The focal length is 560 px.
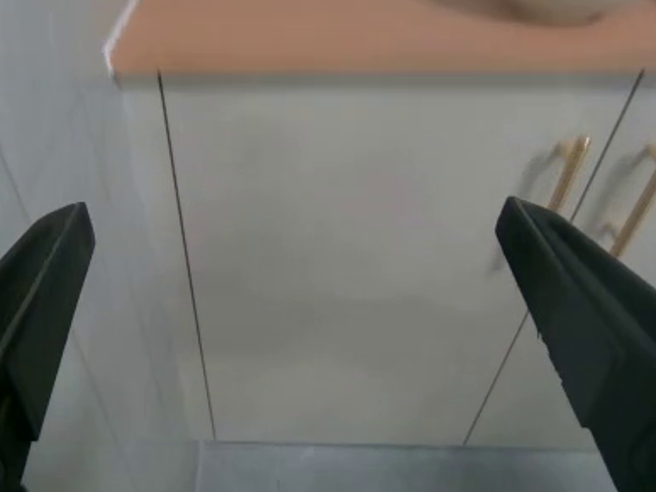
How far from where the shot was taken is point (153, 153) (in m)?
0.486

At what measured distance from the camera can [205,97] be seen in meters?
0.451

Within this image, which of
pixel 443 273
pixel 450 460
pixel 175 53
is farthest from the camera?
pixel 450 460

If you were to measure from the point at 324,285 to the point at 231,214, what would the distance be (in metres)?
0.150

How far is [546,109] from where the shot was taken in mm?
492

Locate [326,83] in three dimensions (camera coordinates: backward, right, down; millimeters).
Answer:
(-454, -3, -133)

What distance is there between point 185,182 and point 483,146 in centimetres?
27.5

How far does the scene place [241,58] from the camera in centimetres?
41.9

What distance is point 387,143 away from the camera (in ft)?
1.644

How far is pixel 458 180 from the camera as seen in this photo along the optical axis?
542 mm

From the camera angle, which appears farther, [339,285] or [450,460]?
[450,460]

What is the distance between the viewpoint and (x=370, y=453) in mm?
996

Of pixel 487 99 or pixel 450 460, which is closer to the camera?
pixel 487 99

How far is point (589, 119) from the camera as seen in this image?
50.3 centimetres

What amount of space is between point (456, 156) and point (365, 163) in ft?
0.271

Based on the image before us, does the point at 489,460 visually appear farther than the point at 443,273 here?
Yes

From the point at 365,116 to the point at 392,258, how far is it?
0.615 ft

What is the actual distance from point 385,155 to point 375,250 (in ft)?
0.409

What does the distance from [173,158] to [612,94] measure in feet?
1.242

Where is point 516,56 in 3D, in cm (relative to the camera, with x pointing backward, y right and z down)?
(-43.9, 14.2, -14.5)

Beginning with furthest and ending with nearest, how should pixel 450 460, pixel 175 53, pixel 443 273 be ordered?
pixel 450 460 → pixel 443 273 → pixel 175 53

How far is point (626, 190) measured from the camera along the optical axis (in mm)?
569

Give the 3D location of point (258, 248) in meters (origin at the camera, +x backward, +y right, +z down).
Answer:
(-0.584, -0.075, 0.002)
